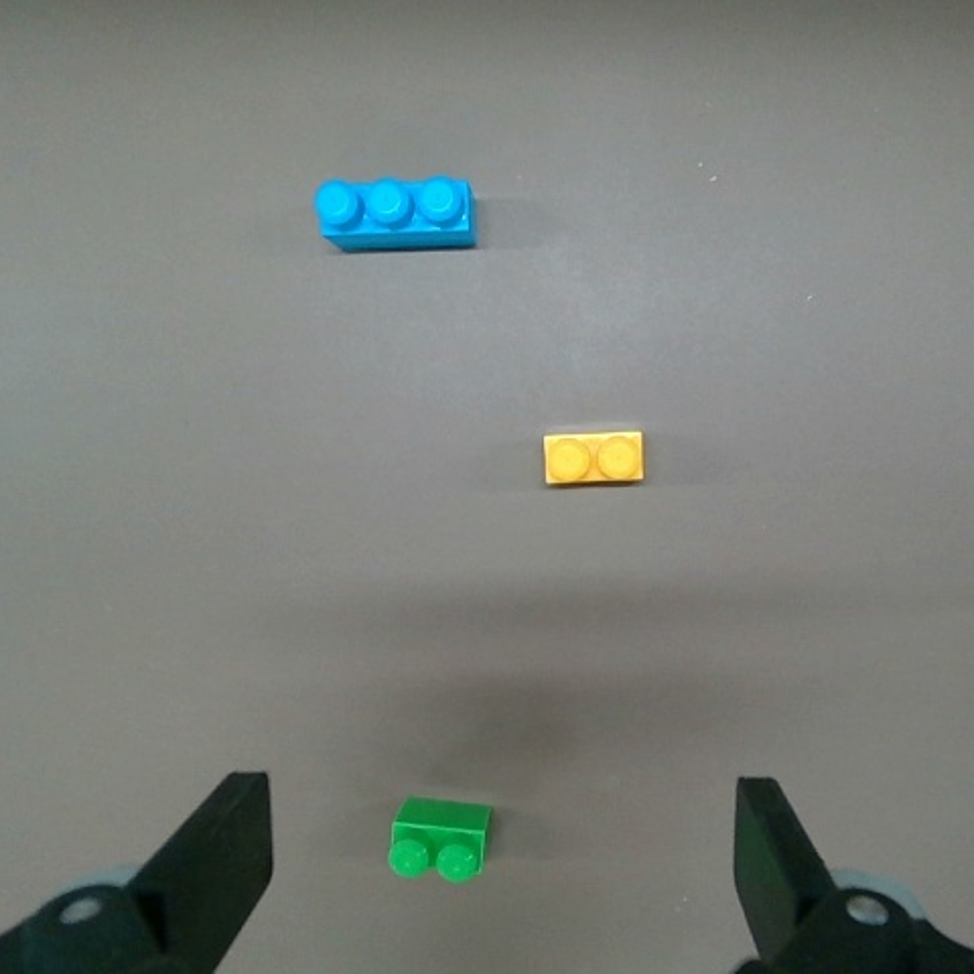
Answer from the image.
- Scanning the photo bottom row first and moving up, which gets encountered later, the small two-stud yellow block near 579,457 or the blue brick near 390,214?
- the blue brick
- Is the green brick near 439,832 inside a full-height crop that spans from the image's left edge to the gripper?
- yes
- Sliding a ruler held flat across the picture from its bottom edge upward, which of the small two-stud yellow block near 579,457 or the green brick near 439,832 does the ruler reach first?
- the green brick
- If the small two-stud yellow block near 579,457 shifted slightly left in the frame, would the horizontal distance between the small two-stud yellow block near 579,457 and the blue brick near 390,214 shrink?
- yes
